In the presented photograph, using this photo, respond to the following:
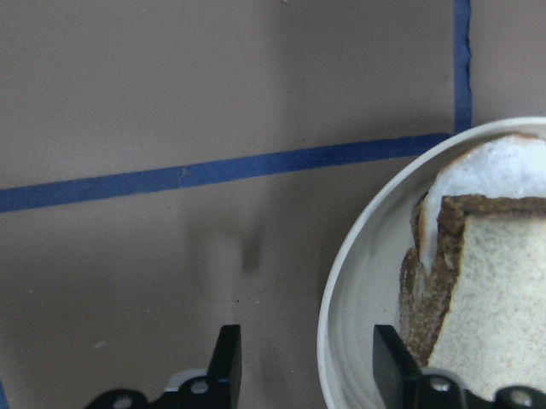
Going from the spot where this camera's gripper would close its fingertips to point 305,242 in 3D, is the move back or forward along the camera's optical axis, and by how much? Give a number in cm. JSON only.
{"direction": "forward", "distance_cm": 3.5}

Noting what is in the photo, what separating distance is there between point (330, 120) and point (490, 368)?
0.449 ft

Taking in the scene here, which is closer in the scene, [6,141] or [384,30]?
[6,141]

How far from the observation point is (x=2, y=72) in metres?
0.156

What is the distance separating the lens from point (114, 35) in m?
0.161

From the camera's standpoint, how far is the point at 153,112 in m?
0.170

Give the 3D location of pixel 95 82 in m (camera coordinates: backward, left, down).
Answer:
(-0.163, 0.074, -0.051)

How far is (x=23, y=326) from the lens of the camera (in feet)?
0.582

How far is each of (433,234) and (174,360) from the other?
5.43 inches

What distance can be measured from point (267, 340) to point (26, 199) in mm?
129

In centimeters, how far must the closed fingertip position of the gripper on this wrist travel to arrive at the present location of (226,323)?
5.1

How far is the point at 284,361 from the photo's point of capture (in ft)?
0.678

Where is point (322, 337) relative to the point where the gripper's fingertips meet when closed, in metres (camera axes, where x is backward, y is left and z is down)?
(-0.017, -0.009, 0.002)

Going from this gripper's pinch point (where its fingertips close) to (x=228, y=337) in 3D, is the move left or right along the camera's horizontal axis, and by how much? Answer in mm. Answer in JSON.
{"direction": "left", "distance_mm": 30}

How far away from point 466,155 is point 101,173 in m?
0.160

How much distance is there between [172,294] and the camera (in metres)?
0.188

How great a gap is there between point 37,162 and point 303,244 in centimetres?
12.3

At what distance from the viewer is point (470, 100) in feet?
0.648

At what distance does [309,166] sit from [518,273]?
9.9 centimetres

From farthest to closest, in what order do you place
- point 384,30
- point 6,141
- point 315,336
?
point 315,336
point 384,30
point 6,141

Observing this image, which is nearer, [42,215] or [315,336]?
[42,215]

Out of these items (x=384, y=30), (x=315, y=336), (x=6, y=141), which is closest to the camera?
(x=6, y=141)

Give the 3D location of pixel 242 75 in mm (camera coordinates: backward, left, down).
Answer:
(-174, 14, -58)

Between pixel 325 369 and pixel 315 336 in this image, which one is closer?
pixel 325 369

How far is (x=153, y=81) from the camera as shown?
0.549ft

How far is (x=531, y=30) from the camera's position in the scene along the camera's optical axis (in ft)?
0.645

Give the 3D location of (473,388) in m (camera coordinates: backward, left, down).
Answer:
(-0.184, -0.093, 0.086)
